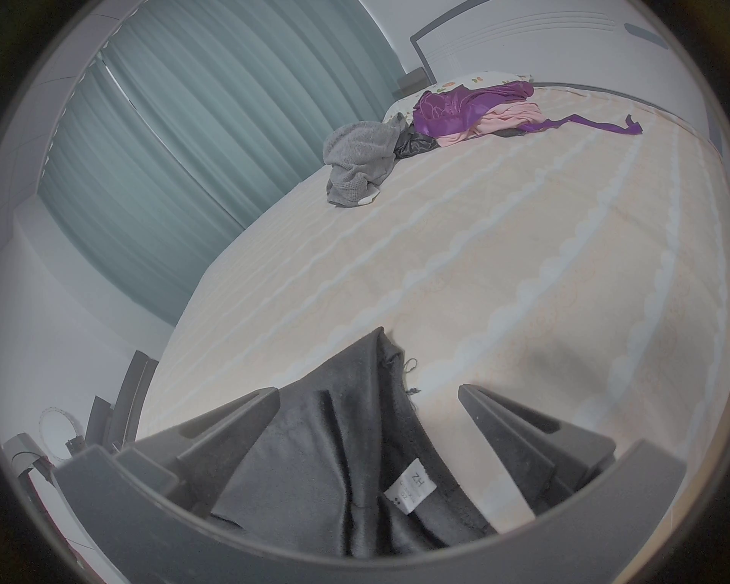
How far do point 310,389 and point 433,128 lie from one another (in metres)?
0.485

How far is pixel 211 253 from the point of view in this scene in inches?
56.67

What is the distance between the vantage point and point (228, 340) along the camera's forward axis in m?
0.292

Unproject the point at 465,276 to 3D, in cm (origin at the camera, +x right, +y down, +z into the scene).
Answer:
(7.9, -1.3, 14.5)

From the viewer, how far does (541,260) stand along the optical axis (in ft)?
0.379

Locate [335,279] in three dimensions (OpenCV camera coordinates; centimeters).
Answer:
(-3.5, -1.4, 23.1)

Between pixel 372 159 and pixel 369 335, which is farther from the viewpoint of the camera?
pixel 372 159

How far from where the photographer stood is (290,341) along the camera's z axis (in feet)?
0.675

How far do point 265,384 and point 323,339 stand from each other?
85 mm

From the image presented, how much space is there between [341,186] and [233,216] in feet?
4.727

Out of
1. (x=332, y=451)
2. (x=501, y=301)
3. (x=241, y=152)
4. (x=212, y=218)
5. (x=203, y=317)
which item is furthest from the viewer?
(x=212, y=218)

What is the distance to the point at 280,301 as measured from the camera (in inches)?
10.62

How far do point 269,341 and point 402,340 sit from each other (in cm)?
16.9

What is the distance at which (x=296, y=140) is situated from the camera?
1083 mm

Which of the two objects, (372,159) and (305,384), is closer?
(305,384)

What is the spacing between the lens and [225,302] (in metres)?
0.423

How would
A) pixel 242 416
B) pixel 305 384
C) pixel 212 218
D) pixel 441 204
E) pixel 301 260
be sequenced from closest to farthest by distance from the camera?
pixel 242 416 < pixel 305 384 < pixel 441 204 < pixel 301 260 < pixel 212 218

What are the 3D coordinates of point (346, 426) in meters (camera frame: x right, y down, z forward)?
(-0.012, 0.084, 0.110)

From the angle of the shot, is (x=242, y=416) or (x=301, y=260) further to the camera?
(x=301, y=260)

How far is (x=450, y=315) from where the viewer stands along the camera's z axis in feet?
0.438

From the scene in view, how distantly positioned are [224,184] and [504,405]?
5.577 ft

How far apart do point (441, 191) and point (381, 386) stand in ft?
0.784

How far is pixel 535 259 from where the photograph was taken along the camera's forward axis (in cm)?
11.9
